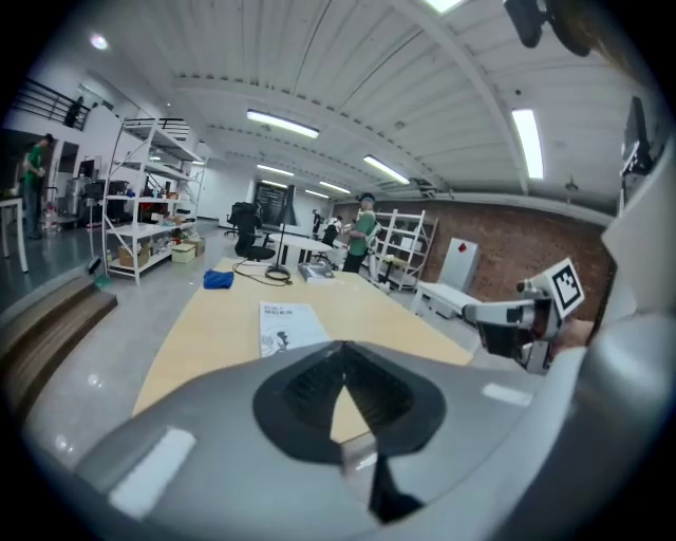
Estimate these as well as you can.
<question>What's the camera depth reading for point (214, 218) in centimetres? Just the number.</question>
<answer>482</answer>
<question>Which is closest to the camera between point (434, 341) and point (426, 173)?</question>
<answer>point (434, 341)</answer>
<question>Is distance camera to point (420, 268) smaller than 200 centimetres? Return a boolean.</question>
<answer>false</answer>
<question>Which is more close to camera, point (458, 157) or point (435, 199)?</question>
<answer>point (458, 157)</answer>
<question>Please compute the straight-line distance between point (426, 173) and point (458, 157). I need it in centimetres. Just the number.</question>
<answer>88</answer>
